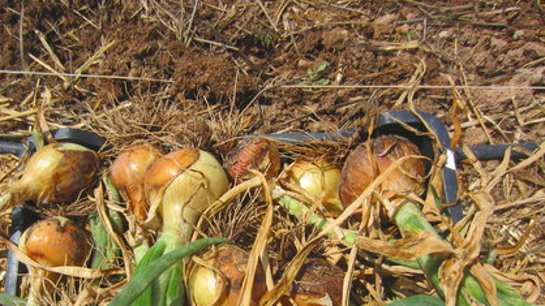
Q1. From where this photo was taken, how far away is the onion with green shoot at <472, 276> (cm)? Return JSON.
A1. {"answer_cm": 41.7}

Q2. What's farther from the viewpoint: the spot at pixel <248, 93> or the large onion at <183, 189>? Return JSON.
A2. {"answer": "spot at pixel <248, 93>"}

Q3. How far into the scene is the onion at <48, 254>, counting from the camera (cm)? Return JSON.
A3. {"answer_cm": 54.0}

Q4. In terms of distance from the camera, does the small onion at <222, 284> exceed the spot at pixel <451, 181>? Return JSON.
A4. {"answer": false}

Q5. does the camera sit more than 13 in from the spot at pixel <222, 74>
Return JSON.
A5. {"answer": true}

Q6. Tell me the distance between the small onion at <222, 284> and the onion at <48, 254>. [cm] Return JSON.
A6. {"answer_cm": 21.1}

